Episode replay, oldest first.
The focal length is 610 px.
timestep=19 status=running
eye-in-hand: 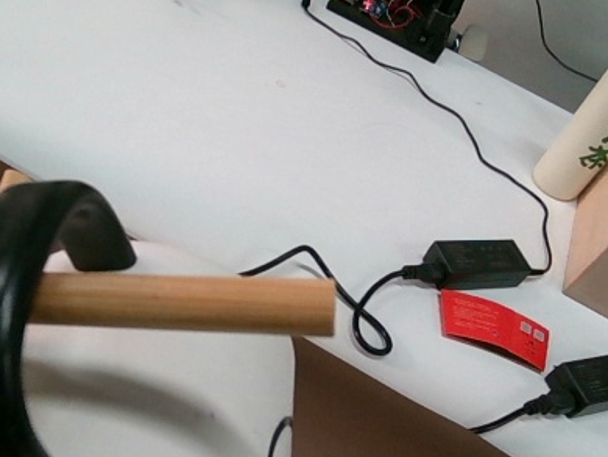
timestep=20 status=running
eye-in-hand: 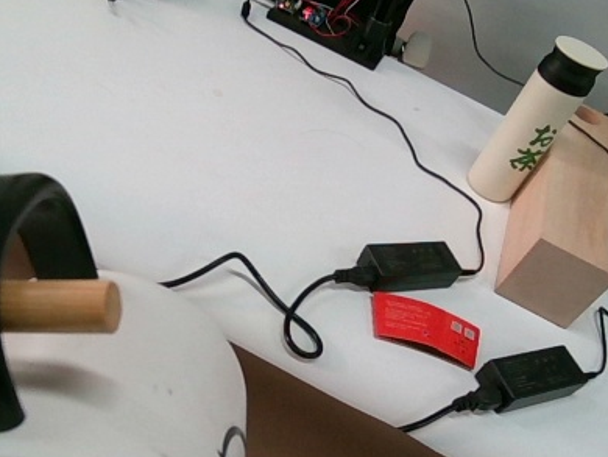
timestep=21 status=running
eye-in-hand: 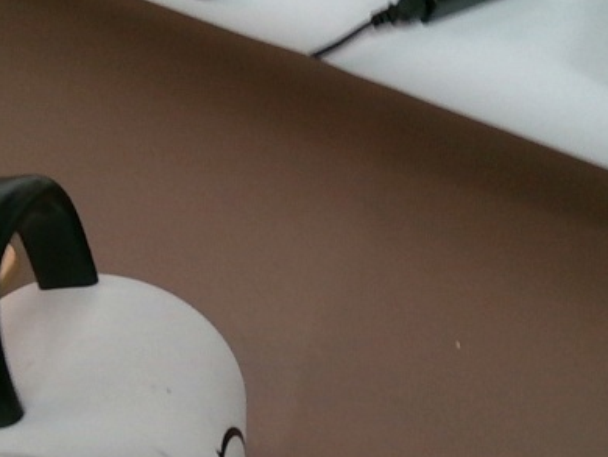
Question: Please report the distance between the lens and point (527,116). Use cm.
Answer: 55.4 cm

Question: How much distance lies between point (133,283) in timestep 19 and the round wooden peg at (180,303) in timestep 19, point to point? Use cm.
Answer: 0.9 cm

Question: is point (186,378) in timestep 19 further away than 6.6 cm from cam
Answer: yes

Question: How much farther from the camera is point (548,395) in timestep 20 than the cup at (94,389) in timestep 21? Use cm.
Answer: 45.7 cm

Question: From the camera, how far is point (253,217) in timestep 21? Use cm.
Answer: 45.0 cm

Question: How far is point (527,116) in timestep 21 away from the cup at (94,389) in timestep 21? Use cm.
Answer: 51.0 cm

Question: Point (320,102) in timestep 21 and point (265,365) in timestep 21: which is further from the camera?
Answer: point (320,102) in timestep 21

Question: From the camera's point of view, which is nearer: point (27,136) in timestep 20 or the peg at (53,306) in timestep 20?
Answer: the peg at (53,306) in timestep 20

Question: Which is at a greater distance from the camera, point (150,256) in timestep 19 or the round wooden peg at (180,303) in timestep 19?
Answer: point (150,256) in timestep 19

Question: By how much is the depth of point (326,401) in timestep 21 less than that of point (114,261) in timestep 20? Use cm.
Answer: 13.5 cm

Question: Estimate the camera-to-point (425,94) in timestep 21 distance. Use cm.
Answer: 53.6 cm

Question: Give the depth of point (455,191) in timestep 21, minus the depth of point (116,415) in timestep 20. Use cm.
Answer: 37.4 cm

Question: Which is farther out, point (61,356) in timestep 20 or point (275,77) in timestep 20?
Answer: point (275,77) in timestep 20

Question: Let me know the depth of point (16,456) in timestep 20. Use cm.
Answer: 10.4 cm

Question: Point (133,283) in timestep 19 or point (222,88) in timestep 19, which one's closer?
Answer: point (133,283) in timestep 19

